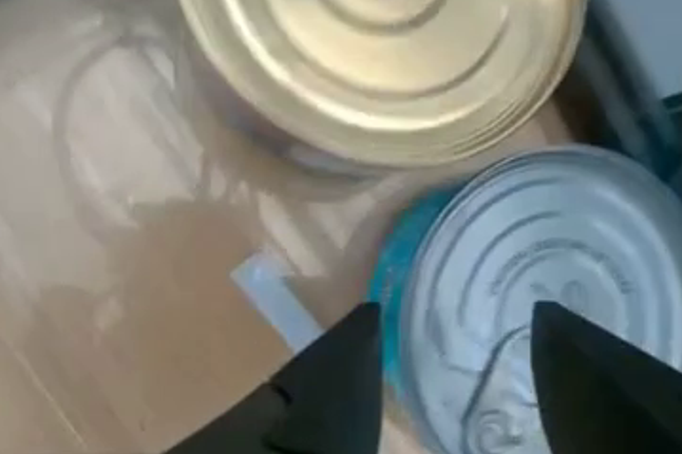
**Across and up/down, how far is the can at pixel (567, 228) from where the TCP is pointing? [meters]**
Right: 0.028 meters, up: 0.002 meters

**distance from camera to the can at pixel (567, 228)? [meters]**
0.147 meters

